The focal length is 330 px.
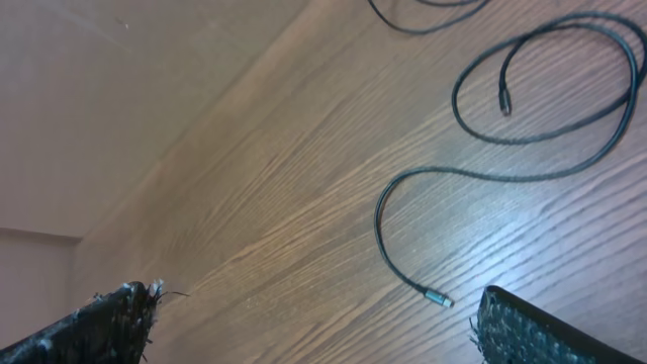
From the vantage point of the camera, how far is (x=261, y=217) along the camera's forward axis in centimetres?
56.1

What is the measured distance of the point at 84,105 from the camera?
67.1cm

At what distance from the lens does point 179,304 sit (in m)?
0.635

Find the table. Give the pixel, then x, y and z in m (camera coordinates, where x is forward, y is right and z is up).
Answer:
(283,233), at (0.522, -0.059, -0.084)

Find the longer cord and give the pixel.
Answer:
(425, 170)

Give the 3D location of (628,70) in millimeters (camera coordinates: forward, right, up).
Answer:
(313, 296, 106)

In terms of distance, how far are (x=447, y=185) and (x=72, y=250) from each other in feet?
3.799

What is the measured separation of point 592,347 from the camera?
6.0cm

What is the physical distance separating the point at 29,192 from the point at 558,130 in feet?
3.551

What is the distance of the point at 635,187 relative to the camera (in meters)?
0.288

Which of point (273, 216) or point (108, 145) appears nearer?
point (273, 216)

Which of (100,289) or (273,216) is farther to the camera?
(100,289)

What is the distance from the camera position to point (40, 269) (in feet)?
3.109

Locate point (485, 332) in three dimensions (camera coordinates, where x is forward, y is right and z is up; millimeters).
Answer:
(91, 46, -42)

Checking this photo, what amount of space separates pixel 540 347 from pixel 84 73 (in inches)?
30.71

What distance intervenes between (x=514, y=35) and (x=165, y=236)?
73.6cm

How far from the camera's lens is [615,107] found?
0.311 metres

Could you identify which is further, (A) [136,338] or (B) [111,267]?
(B) [111,267]

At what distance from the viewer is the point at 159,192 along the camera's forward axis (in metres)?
0.802
